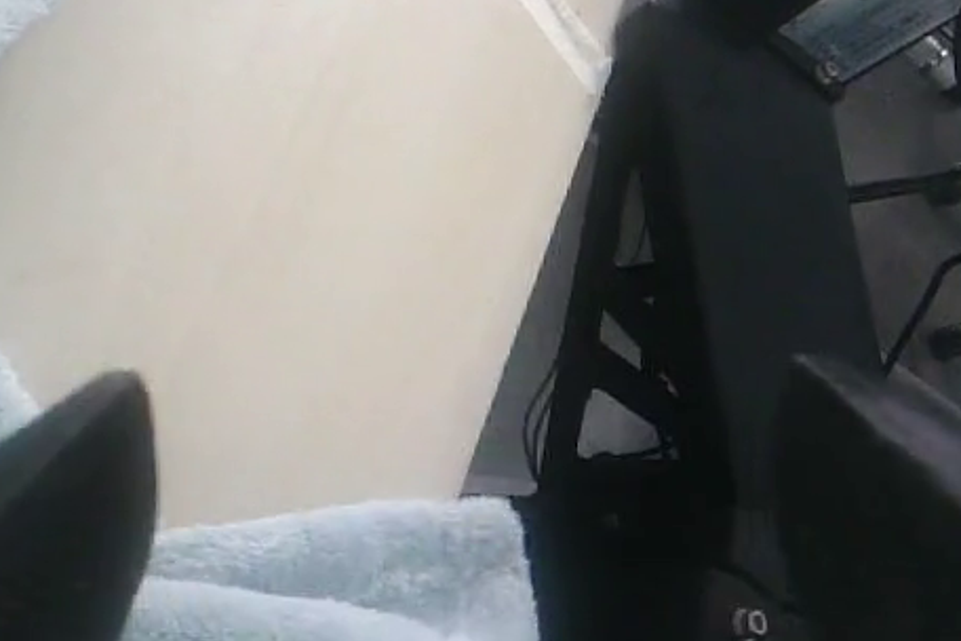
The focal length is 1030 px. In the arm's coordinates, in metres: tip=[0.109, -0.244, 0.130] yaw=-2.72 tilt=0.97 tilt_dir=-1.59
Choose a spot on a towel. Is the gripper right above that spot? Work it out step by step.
Towel: pixel (304, 639)
Going straight down, the gripper lands at: (103, 623)
Offset right in the picture ≈ 0.035 m
Offset up in the picture ≈ -0.005 m
Picture right, in the arm's axes = (cos(yaw), sin(yaw)) = (cos(-2.72), sin(-2.72)) = (-0.912, -0.409)
Picture up, in the arm's axes = (-sin(yaw), cos(yaw)) = (0.409, -0.912)
Move = offset right × picture right + offset up × picture up = 0.035 × (-0.912, -0.409) + (-0.005) × (0.409, -0.912) = (-0.034, -0.010) m
Goal = tip + move = (0.109, -0.244) + (-0.034, -0.010) = (0.075, -0.254) m
Distance to move = √((-0.034)² + (-0.010)²) = 0.035 m
Lined up (within 0.02 m)? 0.035 ≥ 0.02, so no
